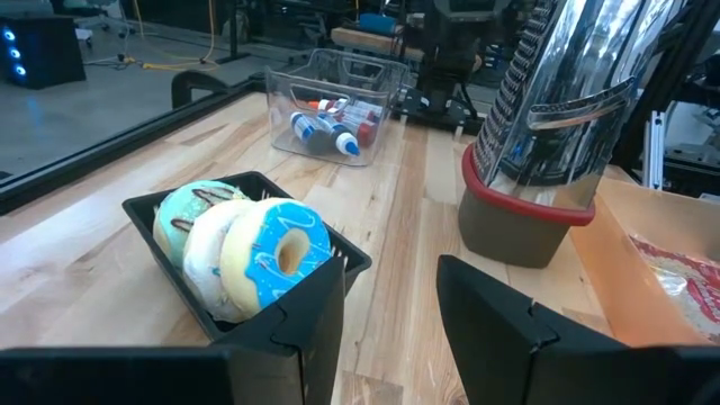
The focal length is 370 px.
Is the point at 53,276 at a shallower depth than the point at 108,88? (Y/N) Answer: Y
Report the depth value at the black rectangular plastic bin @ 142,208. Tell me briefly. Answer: In camera coordinates, the black rectangular plastic bin @ 142,208 has a depth of 26.8 centimetres.
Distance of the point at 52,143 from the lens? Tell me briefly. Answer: Measured from the camera, the point at 52,143 is 214.0 centimetres away.
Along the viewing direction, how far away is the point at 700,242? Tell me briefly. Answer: The point at 700,242 lies at roughly 42.7 centimetres from the camera.
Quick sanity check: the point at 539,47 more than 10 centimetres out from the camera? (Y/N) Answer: Y
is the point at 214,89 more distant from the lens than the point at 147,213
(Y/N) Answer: Y
